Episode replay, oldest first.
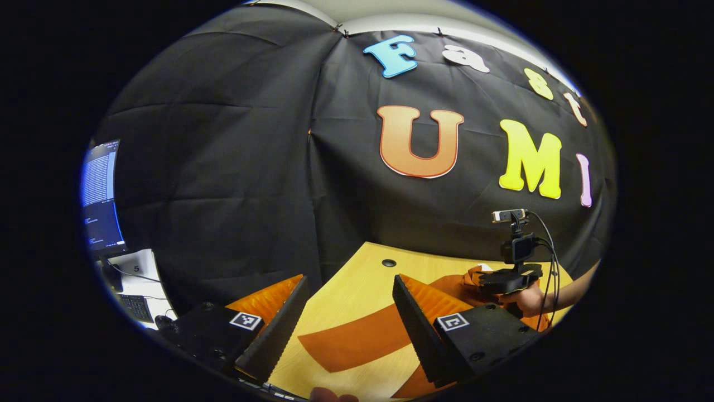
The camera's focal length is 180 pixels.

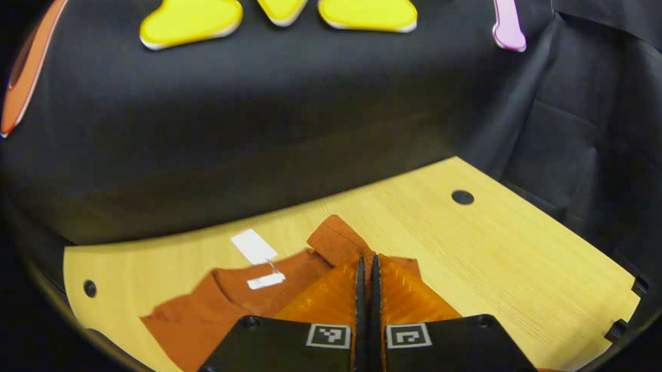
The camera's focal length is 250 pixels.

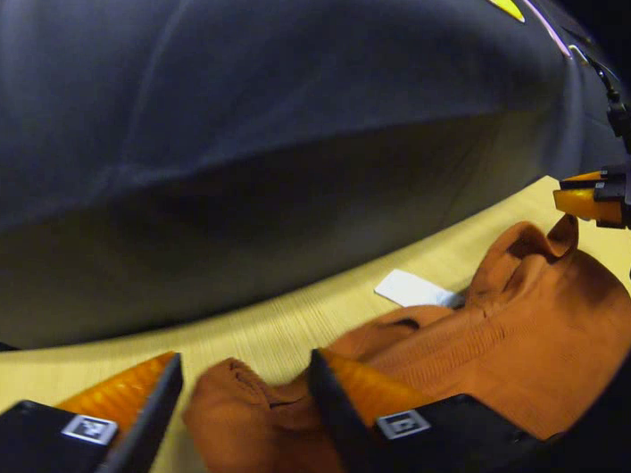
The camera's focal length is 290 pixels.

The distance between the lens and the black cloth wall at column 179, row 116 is 9.7cm.
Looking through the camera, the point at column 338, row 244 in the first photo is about 80.3cm away.
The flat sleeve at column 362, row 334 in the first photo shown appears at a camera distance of 28.4cm.
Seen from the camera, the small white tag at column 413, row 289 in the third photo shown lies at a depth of 28.1cm.
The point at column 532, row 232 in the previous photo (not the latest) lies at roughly 36.5cm from the camera.
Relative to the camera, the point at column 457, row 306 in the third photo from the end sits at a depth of 8.2cm.
